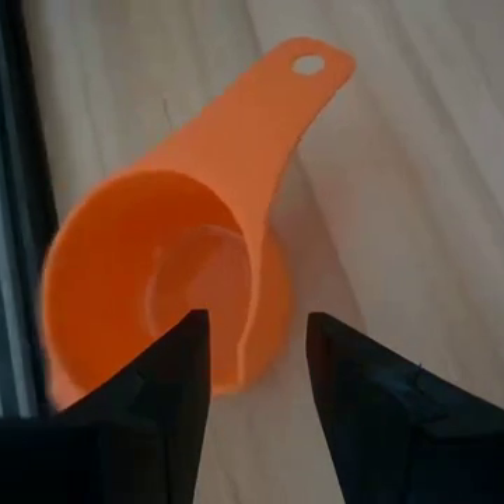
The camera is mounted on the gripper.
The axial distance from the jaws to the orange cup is 7.3 centimetres.
